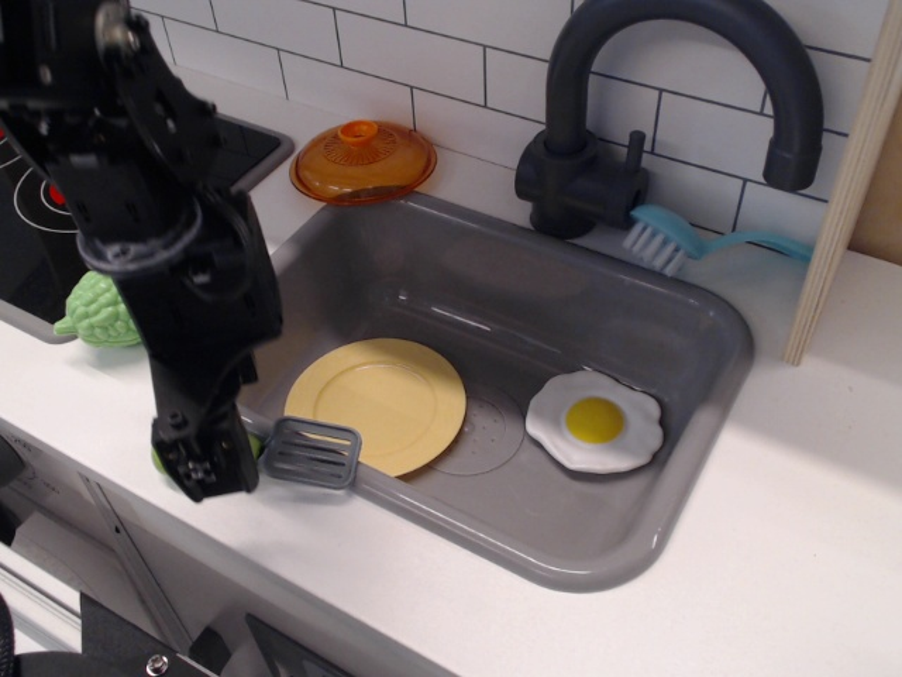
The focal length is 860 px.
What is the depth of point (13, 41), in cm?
19.2
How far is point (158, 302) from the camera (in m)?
0.282
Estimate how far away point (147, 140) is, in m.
0.240
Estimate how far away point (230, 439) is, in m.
0.297
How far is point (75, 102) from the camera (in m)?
0.206
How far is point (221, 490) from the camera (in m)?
0.332
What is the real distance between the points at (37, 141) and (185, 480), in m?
0.126
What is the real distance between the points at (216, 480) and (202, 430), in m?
0.042
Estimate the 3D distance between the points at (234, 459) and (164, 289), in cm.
6.7
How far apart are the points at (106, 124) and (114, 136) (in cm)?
0.8
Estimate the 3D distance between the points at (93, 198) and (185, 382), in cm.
6.8
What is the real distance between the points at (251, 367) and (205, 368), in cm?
7.7
